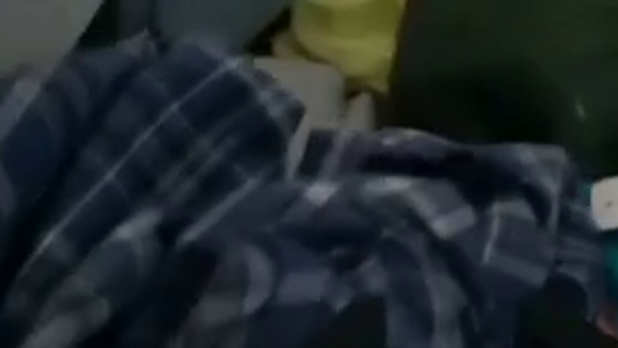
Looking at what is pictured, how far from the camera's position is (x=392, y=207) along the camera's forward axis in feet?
0.667

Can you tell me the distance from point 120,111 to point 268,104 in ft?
0.169

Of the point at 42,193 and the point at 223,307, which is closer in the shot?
the point at 223,307

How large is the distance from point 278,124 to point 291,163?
0.014 metres

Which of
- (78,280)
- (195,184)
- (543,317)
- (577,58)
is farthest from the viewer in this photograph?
(577,58)

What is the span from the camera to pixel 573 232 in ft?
0.807

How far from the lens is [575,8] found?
0.343 m

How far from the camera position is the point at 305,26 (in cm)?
46.5

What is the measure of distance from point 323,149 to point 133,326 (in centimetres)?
12.4

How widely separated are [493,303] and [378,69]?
9.69 inches

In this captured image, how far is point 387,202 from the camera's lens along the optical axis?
0.671ft

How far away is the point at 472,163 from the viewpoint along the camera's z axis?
231 mm

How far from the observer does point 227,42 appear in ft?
1.512

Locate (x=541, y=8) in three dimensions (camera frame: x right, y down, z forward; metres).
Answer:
(0.110, -0.078, 0.344)

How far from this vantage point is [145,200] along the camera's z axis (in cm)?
23.0

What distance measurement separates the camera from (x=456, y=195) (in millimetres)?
221

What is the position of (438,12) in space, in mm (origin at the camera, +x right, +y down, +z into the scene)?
(65, -80, 369)

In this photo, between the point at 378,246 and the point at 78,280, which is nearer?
the point at 78,280

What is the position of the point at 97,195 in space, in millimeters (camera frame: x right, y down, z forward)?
(-59, 6, 217)

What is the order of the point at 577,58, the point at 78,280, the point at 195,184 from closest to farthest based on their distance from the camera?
the point at 78,280
the point at 195,184
the point at 577,58

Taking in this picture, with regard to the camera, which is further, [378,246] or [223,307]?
[378,246]

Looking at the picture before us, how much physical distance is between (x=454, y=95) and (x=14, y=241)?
0.217 meters

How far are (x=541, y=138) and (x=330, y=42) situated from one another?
173mm
